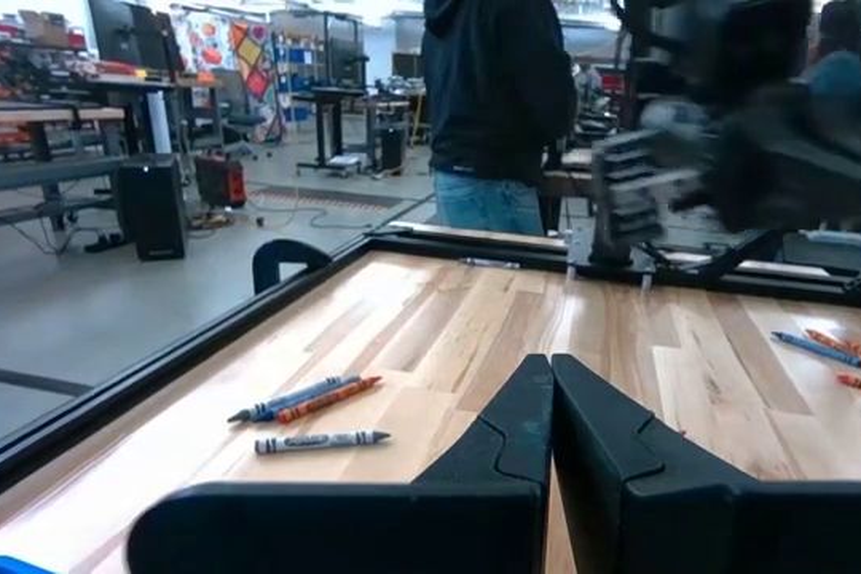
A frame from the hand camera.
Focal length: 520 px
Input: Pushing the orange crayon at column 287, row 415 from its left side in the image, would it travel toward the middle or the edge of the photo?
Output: the middle
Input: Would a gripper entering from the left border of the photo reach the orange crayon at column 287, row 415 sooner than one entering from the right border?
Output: yes
